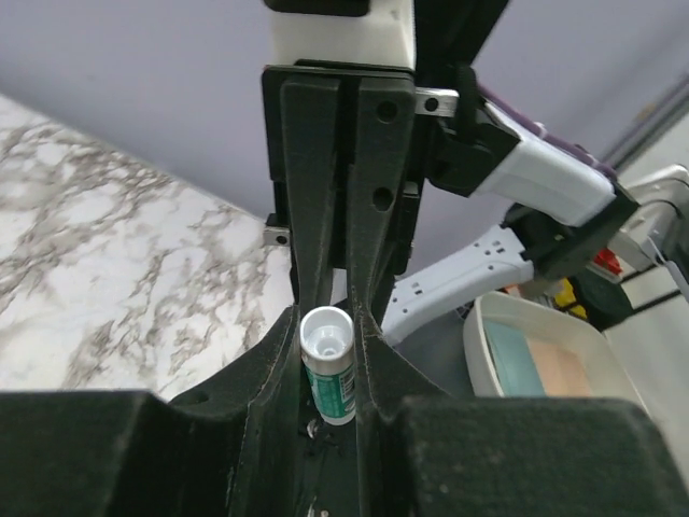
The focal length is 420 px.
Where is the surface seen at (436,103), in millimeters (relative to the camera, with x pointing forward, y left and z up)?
(172, -37, 65)

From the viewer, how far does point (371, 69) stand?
0.560 ft

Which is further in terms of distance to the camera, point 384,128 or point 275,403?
point 384,128

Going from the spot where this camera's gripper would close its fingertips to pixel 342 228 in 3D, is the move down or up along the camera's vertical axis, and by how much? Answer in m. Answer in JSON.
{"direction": "up", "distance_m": 0.033}

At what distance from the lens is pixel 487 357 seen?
0.664 metres

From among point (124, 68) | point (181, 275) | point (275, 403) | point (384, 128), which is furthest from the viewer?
point (124, 68)

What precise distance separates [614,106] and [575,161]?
0.323 m

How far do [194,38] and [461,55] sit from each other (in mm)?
534

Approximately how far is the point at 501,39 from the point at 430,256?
0.403 m

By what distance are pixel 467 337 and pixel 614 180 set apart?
41.1 cm

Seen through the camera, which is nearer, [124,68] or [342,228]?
[342,228]

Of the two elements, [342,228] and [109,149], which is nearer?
[342,228]

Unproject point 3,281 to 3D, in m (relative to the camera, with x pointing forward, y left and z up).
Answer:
(0.490, 0.404, -0.021)

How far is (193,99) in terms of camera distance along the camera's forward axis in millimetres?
687

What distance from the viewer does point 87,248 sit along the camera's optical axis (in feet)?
1.868

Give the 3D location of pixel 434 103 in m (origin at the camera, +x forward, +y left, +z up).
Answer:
(0.172, -0.036, 0.065)

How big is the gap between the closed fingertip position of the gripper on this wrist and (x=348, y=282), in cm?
2.4

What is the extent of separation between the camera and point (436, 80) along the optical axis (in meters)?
0.245

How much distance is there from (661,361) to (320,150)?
251.2cm

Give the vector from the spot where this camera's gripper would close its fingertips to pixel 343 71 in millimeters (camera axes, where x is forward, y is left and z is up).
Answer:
(15, -5, 94)

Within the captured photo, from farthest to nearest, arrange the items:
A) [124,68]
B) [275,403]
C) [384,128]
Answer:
[124,68], [384,128], [275,403]

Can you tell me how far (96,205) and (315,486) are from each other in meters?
0.502

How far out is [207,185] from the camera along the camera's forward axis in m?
0.789

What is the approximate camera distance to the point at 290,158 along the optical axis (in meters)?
0.166

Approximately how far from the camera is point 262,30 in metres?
0.607

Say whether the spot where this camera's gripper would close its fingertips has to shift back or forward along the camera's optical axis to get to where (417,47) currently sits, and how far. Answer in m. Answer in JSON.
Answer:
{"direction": "forward", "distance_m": 0.068}

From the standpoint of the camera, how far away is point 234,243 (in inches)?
27.46
